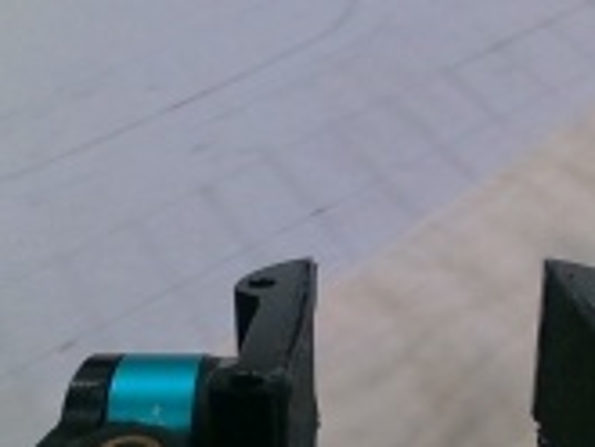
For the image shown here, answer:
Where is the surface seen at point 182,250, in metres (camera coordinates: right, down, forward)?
(-0.028, 0.007, 0.193)

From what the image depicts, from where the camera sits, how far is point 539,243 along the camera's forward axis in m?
0.187

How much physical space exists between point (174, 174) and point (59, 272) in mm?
39

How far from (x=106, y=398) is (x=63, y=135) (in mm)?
155

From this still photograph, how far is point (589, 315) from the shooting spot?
8.3 centimetres

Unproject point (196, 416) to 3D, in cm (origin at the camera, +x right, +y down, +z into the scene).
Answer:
(-1.0, 2.0, 7.9)

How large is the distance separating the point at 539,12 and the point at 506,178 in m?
0.072

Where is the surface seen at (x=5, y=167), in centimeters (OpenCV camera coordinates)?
(-7.7, -1.4, 21.6)

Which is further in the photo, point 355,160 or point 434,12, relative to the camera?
point 434,12

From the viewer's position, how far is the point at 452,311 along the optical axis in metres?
0.176

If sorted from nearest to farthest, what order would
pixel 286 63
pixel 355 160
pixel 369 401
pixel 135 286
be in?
1. pixel 369 401
2. pixel 135 286
3. pixel 355 160
4. pixel 286 63

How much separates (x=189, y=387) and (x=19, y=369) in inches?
4.22

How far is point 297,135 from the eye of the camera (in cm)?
21.6

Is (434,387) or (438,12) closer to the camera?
(434,387)

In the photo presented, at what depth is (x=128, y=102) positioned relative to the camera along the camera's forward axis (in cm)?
22.9

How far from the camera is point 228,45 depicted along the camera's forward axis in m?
0.242

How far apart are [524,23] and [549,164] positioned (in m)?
0.059

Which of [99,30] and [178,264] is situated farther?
[99,30]

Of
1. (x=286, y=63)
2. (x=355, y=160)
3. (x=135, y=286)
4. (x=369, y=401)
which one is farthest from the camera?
(x=286, y=63)

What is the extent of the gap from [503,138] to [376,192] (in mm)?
39

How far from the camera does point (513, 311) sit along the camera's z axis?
0.175 metres

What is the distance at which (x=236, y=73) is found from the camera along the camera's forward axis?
234 mm

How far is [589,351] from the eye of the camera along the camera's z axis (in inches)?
3.25
